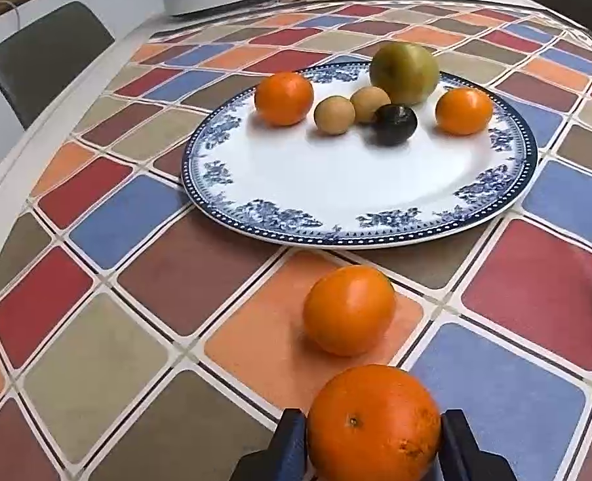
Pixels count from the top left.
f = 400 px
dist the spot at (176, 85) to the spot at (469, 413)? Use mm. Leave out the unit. 401
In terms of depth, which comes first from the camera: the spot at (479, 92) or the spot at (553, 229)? spot at (553, 229)
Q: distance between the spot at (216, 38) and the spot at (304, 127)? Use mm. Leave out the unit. 347
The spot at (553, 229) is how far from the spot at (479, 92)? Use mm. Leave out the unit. 107
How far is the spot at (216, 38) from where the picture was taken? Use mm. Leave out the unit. 514
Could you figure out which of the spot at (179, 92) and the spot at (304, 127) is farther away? spot at (179, 92)
